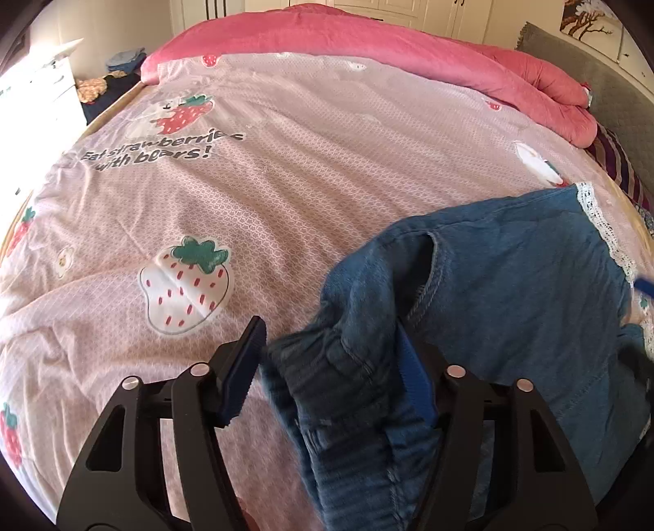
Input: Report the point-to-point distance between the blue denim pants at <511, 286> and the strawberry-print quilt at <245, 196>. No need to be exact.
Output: 8 inches
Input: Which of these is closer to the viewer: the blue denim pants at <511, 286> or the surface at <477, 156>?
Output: the blue denim pants at <511, 286>
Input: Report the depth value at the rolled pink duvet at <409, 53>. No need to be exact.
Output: 15 inches
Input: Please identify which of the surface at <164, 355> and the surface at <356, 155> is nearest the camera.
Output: the surface at <164, 355>
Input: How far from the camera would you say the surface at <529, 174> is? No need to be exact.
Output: 10 inches
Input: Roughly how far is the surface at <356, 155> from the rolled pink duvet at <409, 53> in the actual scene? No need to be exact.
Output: 16 inches
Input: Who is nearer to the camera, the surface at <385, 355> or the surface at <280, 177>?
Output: the surface at <385, 355>
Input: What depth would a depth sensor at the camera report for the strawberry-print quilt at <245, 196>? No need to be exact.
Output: 7 inches
